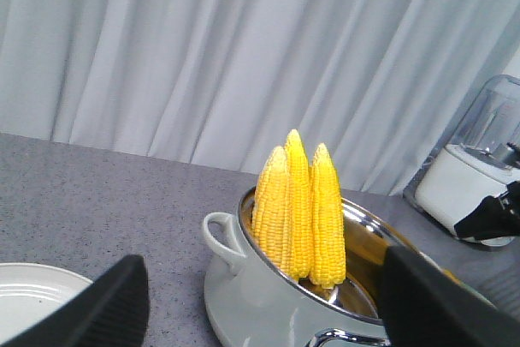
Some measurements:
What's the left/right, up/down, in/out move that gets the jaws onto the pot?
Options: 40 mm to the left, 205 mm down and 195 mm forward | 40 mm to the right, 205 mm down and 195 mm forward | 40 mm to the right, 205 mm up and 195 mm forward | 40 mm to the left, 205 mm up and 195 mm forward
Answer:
40 mm to the right, 205 mm down and 195 mm forward
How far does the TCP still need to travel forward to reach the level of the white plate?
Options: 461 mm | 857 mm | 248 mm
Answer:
248 mm
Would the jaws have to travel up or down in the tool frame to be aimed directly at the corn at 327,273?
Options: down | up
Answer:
down
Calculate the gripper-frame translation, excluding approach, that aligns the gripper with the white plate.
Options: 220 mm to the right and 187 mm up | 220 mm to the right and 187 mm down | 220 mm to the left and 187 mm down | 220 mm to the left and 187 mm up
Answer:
220 mm to the left and 187 mm down
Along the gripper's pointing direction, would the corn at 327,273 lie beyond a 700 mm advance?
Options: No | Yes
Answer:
No
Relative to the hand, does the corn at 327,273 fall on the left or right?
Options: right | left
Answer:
right
